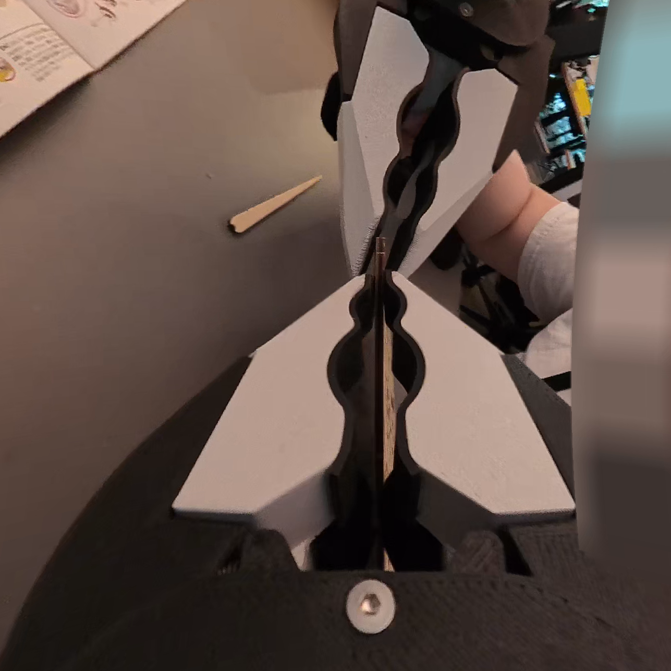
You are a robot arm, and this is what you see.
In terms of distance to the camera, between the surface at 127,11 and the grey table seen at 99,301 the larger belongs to the surface at 127,11.
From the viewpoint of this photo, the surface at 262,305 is 24.1 cm away.
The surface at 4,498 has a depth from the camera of 14.6 cm.
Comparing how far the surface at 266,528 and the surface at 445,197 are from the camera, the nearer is the surface at 266,528.
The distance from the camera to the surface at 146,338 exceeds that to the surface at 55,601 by 12.7 cm.
